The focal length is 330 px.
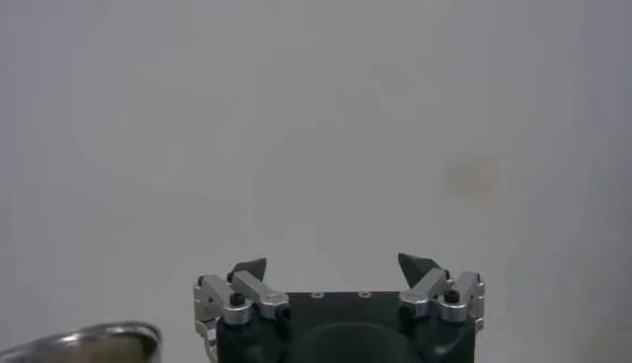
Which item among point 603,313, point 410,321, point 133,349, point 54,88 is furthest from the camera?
point 54,88

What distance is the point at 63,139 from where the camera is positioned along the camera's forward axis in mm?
615

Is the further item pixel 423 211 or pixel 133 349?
pixel 423 211

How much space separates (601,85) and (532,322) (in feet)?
1.194

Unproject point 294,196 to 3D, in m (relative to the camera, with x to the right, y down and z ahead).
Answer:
(-0.040, 0.015, 0.546)

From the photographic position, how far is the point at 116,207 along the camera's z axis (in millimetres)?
610

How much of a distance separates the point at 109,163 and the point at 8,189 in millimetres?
244

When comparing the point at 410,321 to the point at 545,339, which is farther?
the point at 545,339

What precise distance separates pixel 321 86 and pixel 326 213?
0.206m

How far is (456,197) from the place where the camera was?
503mm

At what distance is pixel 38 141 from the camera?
24.70 inches

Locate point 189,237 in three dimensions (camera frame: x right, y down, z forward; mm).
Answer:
(-235, 90, 589)

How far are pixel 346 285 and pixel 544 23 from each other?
49.4 centimetres

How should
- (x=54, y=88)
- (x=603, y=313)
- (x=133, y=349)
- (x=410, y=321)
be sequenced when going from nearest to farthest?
(x=410, y=321)
(x=133, y=349)
(x=603, y=313)
(x=54, y=88)

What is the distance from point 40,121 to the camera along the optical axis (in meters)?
0.622

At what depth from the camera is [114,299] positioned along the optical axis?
62.9cm

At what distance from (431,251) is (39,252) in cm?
75.6

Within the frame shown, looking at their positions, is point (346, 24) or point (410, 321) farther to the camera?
point (346, 24)

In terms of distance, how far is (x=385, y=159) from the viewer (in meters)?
0.516

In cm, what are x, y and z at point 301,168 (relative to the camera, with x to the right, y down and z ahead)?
(-2.8, -3.2, 54.0)

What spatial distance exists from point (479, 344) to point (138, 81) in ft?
2.399

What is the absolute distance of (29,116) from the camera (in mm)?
626

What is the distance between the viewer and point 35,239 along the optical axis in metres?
0.648
